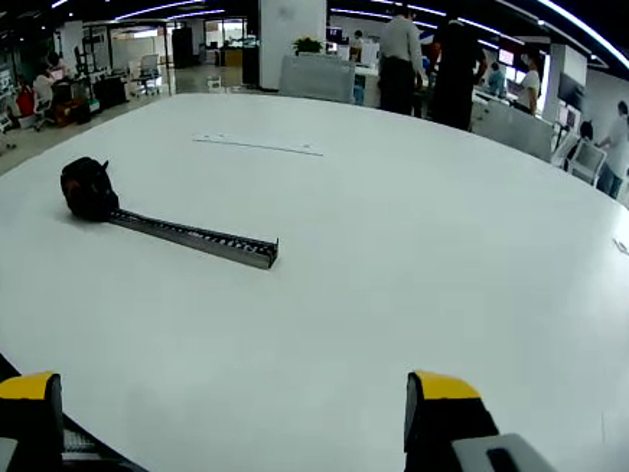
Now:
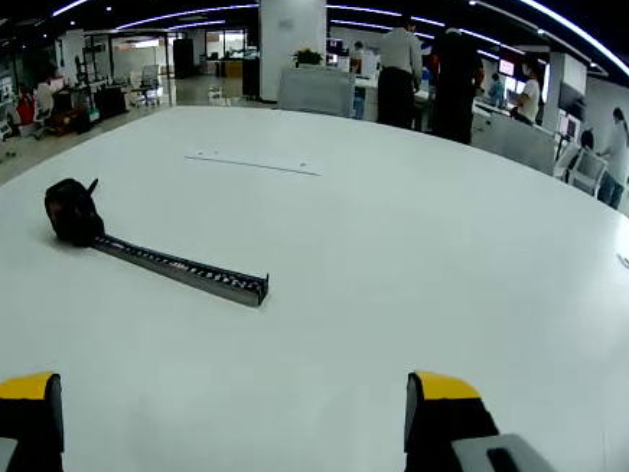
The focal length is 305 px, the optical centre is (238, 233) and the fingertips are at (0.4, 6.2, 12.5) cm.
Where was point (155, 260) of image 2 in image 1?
[170, 230]
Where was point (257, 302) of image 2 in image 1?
[268, 265]
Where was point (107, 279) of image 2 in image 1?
[122, 250]
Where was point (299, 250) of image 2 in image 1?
[305, 221]
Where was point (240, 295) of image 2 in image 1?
[251, 258]
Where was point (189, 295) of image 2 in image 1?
[203, 261]
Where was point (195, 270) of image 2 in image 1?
[209, 238]
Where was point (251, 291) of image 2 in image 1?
[263, 255]
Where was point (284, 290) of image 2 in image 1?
[293, 256]
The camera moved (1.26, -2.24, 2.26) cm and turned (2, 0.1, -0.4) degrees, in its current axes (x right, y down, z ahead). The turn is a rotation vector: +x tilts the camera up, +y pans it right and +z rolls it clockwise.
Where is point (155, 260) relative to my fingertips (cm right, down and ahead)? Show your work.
Same point in image 1: (170, 230)
Lens distortion: small
Without the rotation = (170, 230) rotated by (-2, -0.1, 0.4) degrees = (169, 240)
Parallax in y = 240 - 260 = -20 px
Pixels from centre = 240 - 233 = 7 px
Depth = (focal length * move down - pixels from centre * move ahead) / parallax = (305 * (-2.24) - 7 * 2.26) / (-20) = (-683.2 - 15.82) / (-20) = -699.02 / (-20) = 35.0 cm
Right of the camera ~ -9.8 cm
Down from the camera ~ 3.1 cm
Offset = (right, down, depth) - fingertips = (-9.8, 3.1, 35.0) - (0.4, 6.2, 12.5) = (-10.2, -3.1, 22.5) cm
Between the fingers? no
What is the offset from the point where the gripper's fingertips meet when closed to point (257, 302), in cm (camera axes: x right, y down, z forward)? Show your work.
Same point in image 1: (268, 265)
Lens distortion: small
Without the rotation = (268, 265) rotated by (-2, -0.1, 0.4) degrees = (267, 276)
Parallax in y = 276 - 302 = -26 px
Pixels from centre = 276 - 233 = 43 px
Depth = (focal length * move down - pixels from centre * move ahead) / parallax = (305 * (-2.24) - 43 * 2.26) / (-26) = (-683.2 - 97.18) / (-26) = -780.38 / (-26) = 30.0 cm
Right of the camera ~ 2.0 cm
Down from the camera ~ 6.9 cm
Offset = (right, down, depth) - fingertips = (2.0, 6.9, 30.0) - (0.4, 6.2, 12.5) = (1.6, 0.7, 17.5) cm
Between the fingers? no
